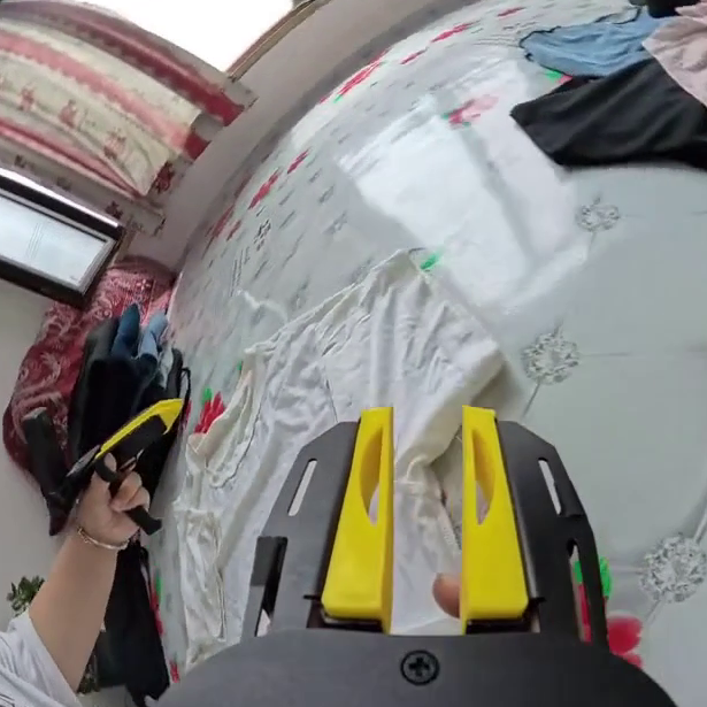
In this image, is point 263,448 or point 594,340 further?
point 263,448

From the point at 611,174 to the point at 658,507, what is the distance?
0.938 ft

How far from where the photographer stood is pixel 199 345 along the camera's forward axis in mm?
869

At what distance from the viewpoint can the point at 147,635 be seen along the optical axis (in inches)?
21.53

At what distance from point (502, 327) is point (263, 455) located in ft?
1.101

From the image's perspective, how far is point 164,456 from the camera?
77.3 cm

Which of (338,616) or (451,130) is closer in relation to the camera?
(338,616)

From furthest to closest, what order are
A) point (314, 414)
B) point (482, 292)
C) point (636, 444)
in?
point (314, 414) → point (482, 292) → point (636, 444)

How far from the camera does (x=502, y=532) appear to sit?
0.203 feet

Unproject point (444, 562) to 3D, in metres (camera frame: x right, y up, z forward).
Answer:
(0.063, -0.148, 0.193)

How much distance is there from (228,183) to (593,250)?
6.227ft

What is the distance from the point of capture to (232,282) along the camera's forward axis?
85.8 cm

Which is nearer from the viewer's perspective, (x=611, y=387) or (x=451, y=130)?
(x=611, y=387)

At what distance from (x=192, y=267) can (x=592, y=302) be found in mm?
1642

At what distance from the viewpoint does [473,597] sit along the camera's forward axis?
0.050 metres

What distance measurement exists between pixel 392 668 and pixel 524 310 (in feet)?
0.815

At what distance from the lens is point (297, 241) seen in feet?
2.074

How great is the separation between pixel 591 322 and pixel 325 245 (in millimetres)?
425

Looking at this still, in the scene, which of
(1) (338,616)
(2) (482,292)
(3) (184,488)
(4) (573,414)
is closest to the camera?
(1) (338,616)

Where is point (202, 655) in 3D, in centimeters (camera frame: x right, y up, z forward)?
(-31.2, -52.9, 39.8)

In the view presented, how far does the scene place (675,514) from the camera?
0.104 metres

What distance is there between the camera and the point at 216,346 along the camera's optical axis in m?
0.742

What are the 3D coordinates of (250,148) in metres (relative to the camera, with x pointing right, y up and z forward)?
(-0.573, 1.105, 1.565)
